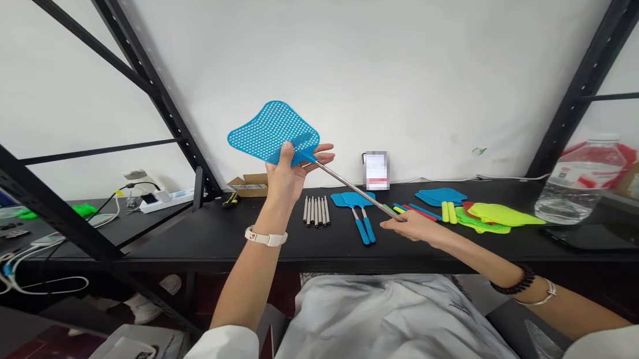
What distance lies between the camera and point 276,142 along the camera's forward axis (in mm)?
257

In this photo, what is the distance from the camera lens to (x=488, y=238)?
34.5 cm

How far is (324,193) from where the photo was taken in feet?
2.09

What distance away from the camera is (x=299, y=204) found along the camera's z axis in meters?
0.58

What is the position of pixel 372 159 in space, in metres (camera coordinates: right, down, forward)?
(0.171, -0.083, 0.591)

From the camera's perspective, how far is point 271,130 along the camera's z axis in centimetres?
25.4

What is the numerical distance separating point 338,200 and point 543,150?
665 millimetres

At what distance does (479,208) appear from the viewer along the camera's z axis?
42.3 centimetres

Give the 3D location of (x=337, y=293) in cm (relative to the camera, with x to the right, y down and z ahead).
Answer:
(4.2, 34.8, 41.6)

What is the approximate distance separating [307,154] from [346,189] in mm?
408

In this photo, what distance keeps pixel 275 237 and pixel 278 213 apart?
0.135 ft

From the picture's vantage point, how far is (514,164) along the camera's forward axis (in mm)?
585

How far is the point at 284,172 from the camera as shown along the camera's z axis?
9.40 inches

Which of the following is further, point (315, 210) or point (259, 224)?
point (315, 210)

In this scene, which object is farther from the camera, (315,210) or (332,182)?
(332,182)

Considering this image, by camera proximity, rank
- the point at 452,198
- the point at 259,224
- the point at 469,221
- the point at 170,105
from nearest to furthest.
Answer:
the point at 259,224, the point at 469,221, the point at 452,198, the point at 170,105

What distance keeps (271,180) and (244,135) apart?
8.7cm

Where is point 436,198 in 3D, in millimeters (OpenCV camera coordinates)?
(330, 73, 506)

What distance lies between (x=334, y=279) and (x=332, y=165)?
448 mm

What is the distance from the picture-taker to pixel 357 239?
1.269 feet

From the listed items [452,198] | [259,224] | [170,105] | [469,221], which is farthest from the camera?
[170,105]

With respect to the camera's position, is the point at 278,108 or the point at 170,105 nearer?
the point at 278,108

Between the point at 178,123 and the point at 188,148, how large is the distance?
0.358 ft
